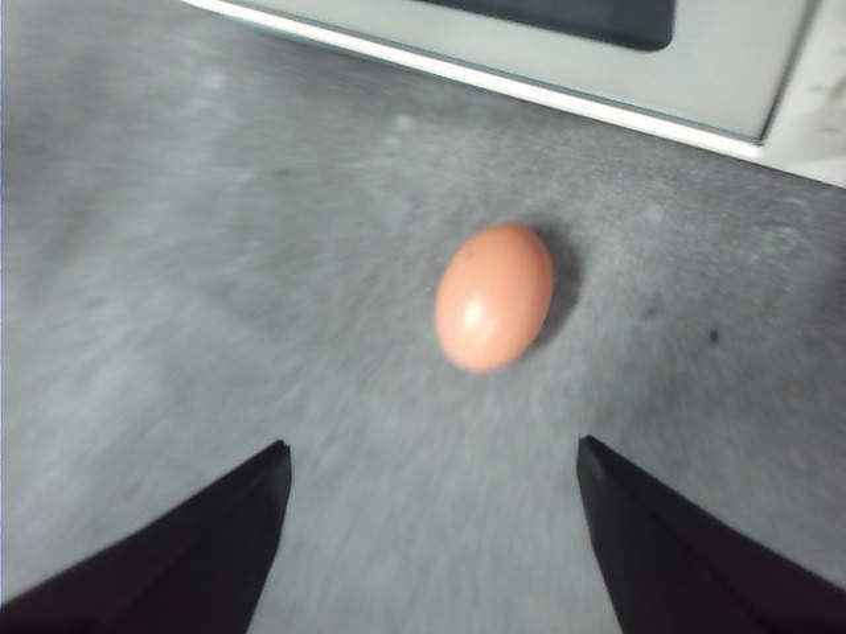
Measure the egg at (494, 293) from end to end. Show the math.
Real size ≈ 5.9 cm
Endpoints: (465, 367), (522, 226)
Apparent size = sqrt((522 - 465)^2 + (367 - 226)^2) = 152 px
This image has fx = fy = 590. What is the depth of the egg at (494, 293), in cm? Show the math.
Distance = focal length * real size / apparent size = 590 * 5.9 / 152 = 22.9 cm
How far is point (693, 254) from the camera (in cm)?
23.8
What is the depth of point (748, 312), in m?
0.226
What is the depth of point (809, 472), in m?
0.209
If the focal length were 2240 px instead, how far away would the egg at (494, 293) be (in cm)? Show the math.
Distance = focal length * real size / apparent size = 2240 * 5.9 / 152 = 86.9 cm
